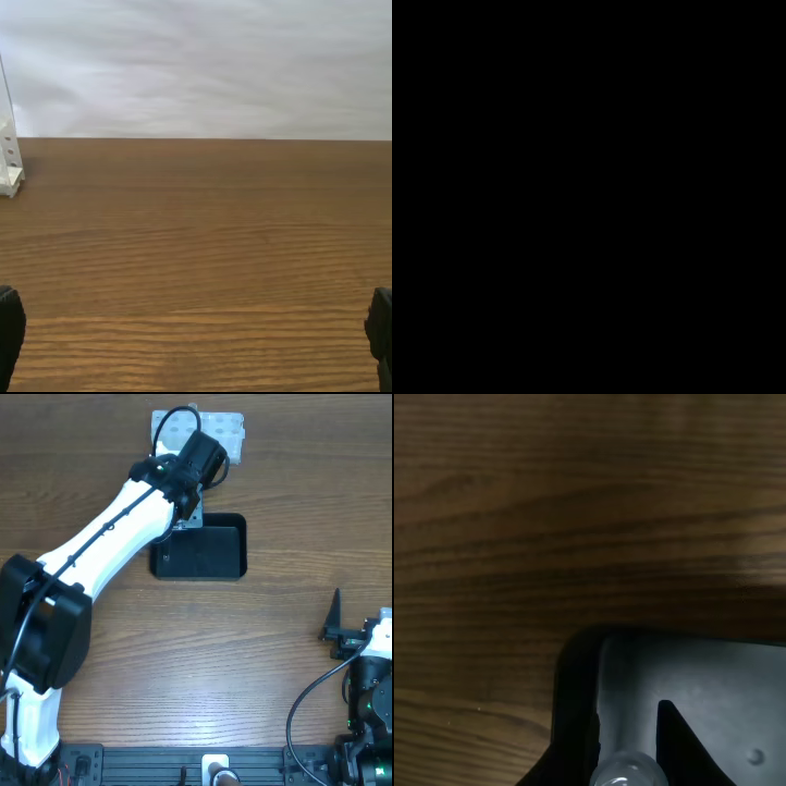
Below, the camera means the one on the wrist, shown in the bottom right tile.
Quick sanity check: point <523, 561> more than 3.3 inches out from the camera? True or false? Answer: true
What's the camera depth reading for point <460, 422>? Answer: It's roughly 7.8 inches from the lens.
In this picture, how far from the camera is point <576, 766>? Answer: Point <576, 766> sits about 2.8 inches away.
